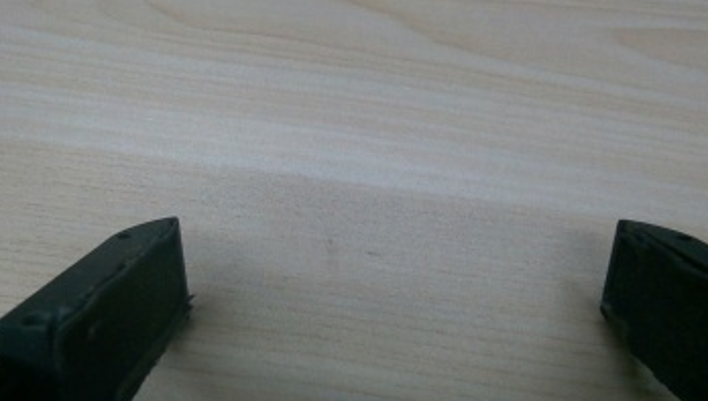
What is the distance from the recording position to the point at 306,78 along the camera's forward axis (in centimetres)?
15.2

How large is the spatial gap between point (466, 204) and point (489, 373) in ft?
0.154

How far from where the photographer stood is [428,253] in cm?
12.3

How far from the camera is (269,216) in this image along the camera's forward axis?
0.420 feet

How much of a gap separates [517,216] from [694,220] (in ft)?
0.172

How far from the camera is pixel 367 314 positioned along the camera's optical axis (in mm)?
116

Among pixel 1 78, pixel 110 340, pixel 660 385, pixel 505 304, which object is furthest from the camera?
pixel 1 78

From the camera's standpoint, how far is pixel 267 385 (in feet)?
0.354

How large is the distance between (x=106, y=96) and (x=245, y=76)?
0.046 m

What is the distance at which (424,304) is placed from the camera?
11.7 centimetres

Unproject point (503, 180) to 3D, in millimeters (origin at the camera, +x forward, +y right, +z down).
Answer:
(134, 45, -6)

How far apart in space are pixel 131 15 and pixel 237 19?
40 millimetres

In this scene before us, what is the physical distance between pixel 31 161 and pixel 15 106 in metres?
0.025

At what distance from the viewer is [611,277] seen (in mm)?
90

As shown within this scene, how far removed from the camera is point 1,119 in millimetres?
144

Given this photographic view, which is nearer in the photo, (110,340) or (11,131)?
(110,340)

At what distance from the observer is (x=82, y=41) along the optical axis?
0.525 ft

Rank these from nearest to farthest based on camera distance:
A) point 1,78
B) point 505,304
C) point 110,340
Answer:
point 110,340, point 505,304, point 1,78

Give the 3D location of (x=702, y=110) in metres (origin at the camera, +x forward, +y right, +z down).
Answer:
(0.147, 0.117, -0.030)

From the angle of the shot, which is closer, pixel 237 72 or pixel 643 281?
pixel 643 281

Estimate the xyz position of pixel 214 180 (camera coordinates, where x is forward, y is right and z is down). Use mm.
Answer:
(134, -42, -6)

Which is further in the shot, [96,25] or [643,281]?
[96,25]
